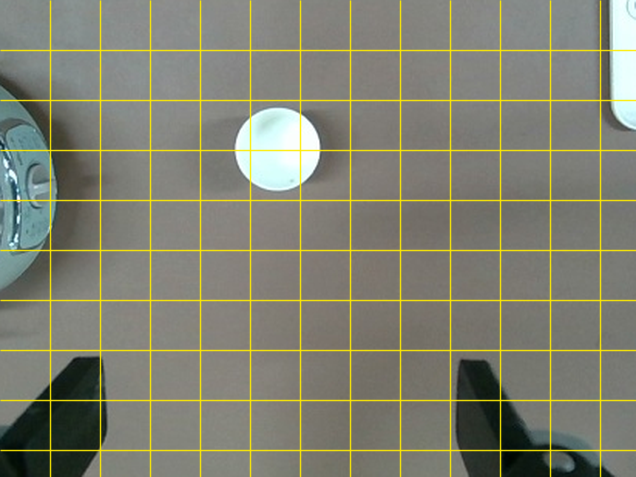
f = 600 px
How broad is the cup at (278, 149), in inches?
It's about 3.1 inches across.
